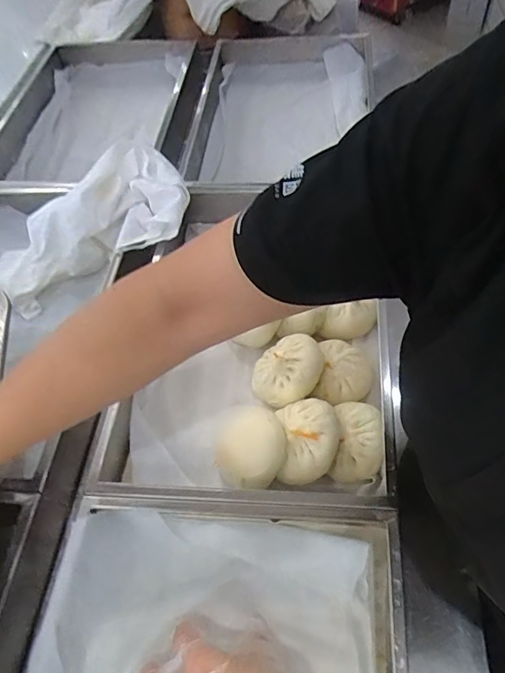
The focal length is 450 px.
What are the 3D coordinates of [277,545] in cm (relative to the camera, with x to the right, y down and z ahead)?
(2.6, 21.5, 44.6)

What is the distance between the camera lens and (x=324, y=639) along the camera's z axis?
0.392m

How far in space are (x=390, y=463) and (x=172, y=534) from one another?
233mm

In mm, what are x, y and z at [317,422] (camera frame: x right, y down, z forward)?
(69, 91, 464)

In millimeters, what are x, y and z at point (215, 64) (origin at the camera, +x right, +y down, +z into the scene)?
(-70, -529, 936)

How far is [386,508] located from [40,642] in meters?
0.311

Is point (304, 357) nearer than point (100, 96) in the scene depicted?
Yes

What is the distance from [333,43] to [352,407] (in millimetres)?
787

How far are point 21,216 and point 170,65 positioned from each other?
1.606 feet

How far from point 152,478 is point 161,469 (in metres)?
0.014

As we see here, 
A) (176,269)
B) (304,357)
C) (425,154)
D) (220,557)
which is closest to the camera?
(425,154)

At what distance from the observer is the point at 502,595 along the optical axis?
0.815 ft

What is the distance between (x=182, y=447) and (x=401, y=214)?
0.376 m

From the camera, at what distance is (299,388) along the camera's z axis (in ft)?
1.640

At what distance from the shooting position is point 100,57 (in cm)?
98.0

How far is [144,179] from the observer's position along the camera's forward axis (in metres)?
0.671

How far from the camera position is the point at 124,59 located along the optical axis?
0.978m

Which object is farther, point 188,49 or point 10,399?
point 188,49

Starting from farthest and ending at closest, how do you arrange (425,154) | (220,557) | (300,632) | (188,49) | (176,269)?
(188,49) → (220,557) → (300,632) → (176,269) → (425,154)

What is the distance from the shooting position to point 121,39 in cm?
101.4

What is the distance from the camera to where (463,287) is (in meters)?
0.228

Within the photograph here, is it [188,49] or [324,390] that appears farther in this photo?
[188,49]

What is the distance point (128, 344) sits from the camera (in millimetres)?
322
